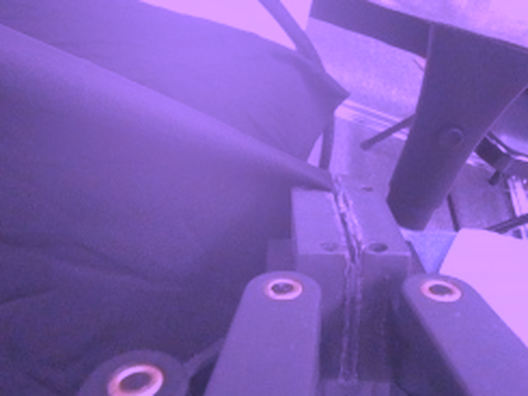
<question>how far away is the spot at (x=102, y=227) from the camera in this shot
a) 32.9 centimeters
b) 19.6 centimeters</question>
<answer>b)</answer>
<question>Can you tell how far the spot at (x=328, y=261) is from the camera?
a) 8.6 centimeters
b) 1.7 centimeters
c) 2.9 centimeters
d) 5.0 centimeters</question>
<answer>a)</answer>
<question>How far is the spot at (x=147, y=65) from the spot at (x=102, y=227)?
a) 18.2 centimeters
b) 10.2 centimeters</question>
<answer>b)</answer>
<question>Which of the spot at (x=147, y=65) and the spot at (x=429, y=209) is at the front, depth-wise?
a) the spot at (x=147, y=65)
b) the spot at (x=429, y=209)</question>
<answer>a)</answer>
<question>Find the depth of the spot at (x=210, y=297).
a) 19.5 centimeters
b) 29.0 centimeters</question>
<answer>a)</answer>
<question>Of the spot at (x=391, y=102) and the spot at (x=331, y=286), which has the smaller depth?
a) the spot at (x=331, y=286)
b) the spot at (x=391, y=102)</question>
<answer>a)</answer>
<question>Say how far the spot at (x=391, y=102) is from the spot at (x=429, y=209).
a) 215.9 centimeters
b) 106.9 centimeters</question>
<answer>b)</answer>
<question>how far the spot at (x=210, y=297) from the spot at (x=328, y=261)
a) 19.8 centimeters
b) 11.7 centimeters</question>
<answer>b)</answer>
